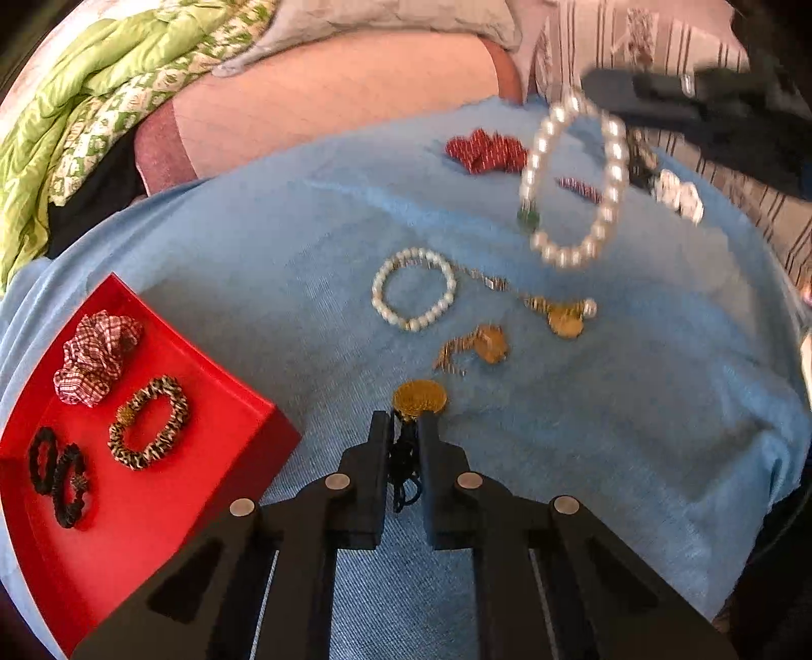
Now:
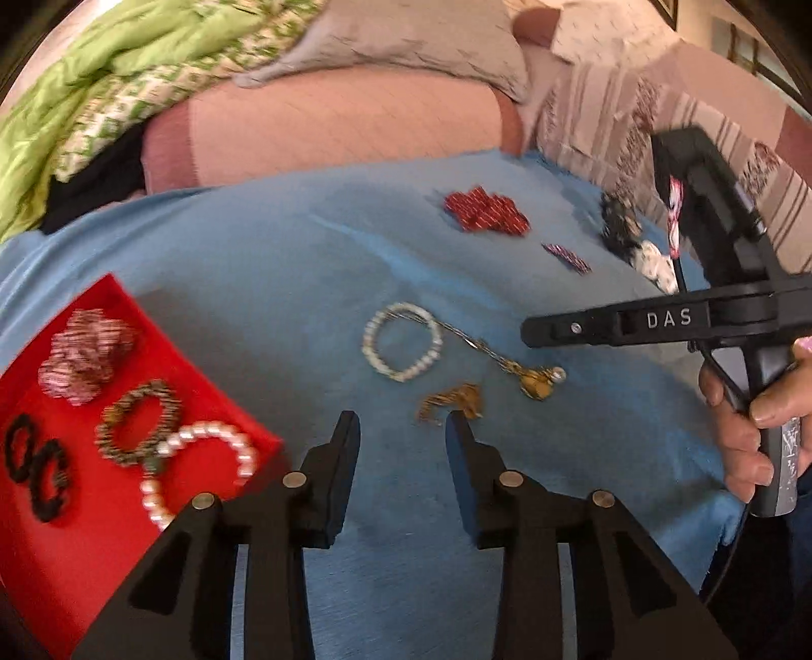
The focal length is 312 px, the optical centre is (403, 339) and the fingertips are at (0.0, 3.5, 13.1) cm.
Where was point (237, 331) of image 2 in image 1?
[239, 305]
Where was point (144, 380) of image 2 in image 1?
[152, 375]
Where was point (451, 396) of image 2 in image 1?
[470, 340]
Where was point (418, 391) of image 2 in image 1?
[435, 339]
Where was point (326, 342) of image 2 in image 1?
[331, 301]
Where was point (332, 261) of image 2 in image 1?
[331, 220]
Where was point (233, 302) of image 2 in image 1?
[234, 279]
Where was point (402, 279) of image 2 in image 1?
[407, 226]
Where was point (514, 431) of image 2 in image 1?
[542, 375]
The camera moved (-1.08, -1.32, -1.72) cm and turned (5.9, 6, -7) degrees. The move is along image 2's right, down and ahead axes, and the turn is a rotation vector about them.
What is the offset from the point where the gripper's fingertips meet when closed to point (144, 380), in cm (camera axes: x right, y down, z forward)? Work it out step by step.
Same point in image 1: (152, 375)
Lens distortion: large, but it has little effect on this depth
Without the rotation = (152, 375) rotated by (-5.9, -6, 7) degrees = (84, 376)
Parallax in x = 84 - 144 = -60 px
Pixels from centre = 84 - 403 = -319 px
Depth = (focal length * move right - pixels from centre * move ahead) / parallax = (312 * (-1.08) - (-319) * (-1.72)) / (-60) = (-336.96 - 548.68) / (-60) = -885.64 / (-60) = 14.8 cm
Right of the camera: about -16.6 cm
Down from the camera: about 2.6 cm
Offset = (right, down, depth) - fingertips = (-16.6, 2.6, 14.8) - (0.0, 3.5, 13.1) = (-16.6, -0.9, 1.7) cm
Would the fingertips close on that exact spot? no
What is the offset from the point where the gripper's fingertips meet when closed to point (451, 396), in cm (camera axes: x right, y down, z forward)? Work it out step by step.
Same point in image 1: (470, 340)
Lens distortion: small
Without the rotation = (470, 340) rotated by (-5.9, -6, 7) degrees = (434, 378)
Parallax in y = 378 - 396 = -18 px
Pixels from centre = 378 - 339 = 39 px
Depth = (focal length * move down - pixels from centre * move ahead) / parallax = (312 * (-1.32) - 39 * (-1.72)) / (-18) = (-411.84 - (-67.08)) / (-18) = -344.76 / (-18) = 19.2 cm
Right of the camera = (x - centre x) * depth / focal length = (451 - 403) * 19.2 / 312 = 3.0 cm
Down from the camera = (y - centre y) * depth / focal length = (396 - 339) * 19.2 / 312 = 3.5 cm
Offset = (right, down, depth) - fingertips = (3.0, 3.5, 19.2) - (0.0, 3.5, 13.1) = (3.0, 0.0, 6.1) cm
Would the fingertips close on that exact spot? no
